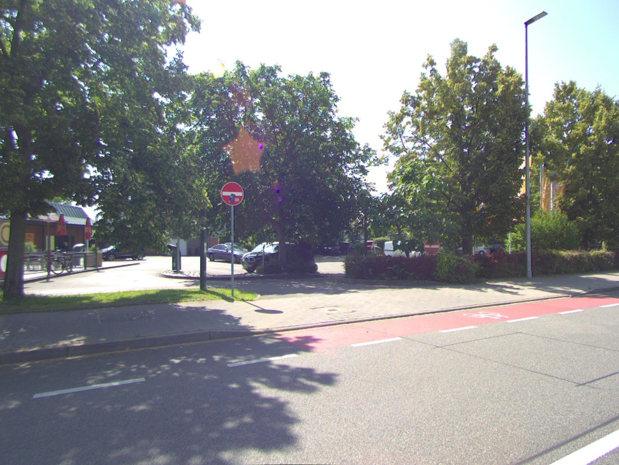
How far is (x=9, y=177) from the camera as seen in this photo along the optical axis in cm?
732

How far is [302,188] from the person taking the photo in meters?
20.5

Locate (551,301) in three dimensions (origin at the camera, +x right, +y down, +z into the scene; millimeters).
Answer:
(6378, 1756, 10313)

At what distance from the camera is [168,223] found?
834cm

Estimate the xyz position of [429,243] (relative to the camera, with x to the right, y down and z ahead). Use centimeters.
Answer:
(467, 43, 1504)

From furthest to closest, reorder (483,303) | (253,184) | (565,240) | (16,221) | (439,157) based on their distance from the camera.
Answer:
(565,240)
(253,184)
(439,157)
(483,303)
(16,221)

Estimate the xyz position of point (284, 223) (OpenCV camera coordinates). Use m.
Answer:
(-1.39, -0.51, 21.31)

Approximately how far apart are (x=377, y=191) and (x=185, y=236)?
11.0 metres

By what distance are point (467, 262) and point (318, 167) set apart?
8.28 meters

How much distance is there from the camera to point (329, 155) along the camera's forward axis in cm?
1892

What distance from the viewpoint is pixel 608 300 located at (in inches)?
409

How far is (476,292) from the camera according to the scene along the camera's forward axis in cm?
1153

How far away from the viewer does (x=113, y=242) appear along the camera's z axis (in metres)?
8.76

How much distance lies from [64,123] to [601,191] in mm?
27659

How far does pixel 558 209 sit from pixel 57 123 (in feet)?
84.7

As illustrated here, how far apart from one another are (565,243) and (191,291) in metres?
20.6

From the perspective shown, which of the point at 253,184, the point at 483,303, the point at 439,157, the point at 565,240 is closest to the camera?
the point at 483,303

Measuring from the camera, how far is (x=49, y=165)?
893cm

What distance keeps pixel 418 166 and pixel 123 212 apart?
46.0 ft

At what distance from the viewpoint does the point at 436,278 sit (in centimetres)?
1410

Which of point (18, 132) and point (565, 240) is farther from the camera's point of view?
point (565, 240)

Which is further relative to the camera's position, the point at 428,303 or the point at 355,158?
the point at 355,158

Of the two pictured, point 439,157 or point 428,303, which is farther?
point 439,157
